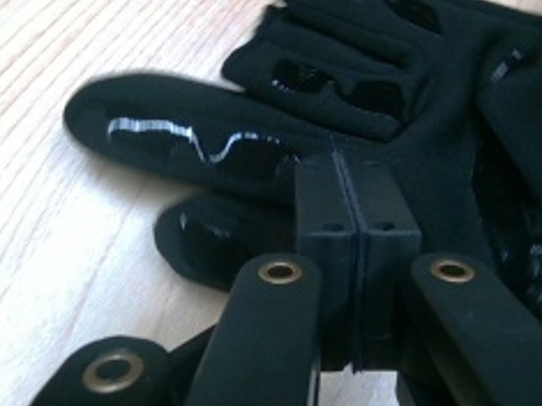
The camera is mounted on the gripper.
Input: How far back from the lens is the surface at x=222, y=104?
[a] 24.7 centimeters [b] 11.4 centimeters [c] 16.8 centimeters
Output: [b] 11.4 centimeters
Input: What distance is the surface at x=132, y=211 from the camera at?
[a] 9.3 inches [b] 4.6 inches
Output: [b] 4.6 inches
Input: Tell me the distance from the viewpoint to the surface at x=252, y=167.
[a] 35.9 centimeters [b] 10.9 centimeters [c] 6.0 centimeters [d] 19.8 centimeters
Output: [b] 10.9 centimeters
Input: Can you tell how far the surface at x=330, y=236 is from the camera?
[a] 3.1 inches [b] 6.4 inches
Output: [a] 3.1 inches
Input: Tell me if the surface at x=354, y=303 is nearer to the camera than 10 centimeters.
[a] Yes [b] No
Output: [a] Yes
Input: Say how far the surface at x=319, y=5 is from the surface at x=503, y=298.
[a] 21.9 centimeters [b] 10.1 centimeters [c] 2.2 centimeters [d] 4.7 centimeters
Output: [b] 10.1 centimeters
